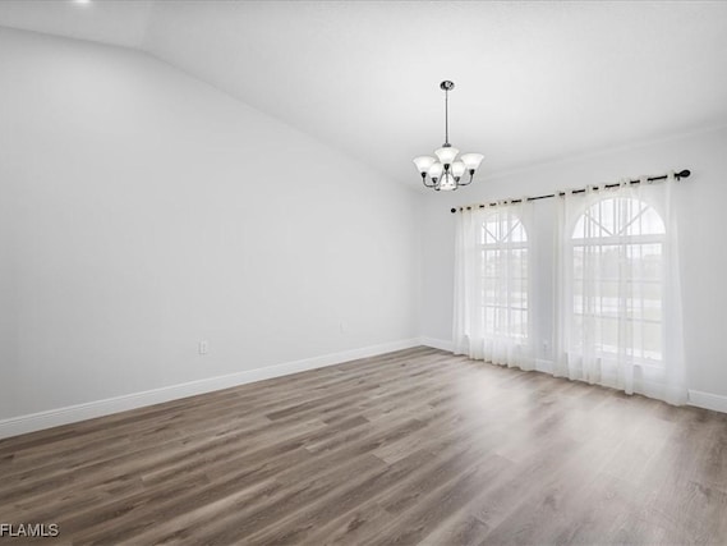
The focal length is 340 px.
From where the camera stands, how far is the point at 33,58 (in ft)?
10.2

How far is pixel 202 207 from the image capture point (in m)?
3.88

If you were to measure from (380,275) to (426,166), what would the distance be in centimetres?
270

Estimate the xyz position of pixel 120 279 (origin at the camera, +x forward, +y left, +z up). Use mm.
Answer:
(3420, 2313, -62)

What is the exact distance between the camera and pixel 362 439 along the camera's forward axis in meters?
2.76

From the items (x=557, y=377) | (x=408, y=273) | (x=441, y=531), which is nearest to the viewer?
(x=441, y=531)

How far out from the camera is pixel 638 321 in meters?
3.59

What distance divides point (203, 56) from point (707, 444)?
559 centimetres

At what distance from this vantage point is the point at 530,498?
198cm

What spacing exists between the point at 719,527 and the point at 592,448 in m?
0.83

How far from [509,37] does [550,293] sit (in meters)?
3.01

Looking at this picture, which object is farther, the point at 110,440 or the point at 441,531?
the point at 110,440

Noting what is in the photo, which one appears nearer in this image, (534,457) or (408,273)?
(534,457)

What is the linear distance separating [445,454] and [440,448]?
0.09 metres

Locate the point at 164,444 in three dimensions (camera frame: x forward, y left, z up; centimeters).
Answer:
(276, 154, -133)

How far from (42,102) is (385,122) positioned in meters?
3.23

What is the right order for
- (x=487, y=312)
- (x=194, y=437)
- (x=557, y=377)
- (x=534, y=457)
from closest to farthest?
(x=534, y=457) < (x=194, y=437) < (x=557, y=377) < (x=487, y=312)

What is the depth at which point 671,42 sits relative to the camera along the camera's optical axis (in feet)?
7.83

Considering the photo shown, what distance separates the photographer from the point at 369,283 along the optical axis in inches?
214

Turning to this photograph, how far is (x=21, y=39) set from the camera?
3.06 m

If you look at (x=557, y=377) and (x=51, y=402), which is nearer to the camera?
(x=51, y=402)

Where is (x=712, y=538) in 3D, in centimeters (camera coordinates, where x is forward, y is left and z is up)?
(164, -174, -133)

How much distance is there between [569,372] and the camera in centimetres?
409
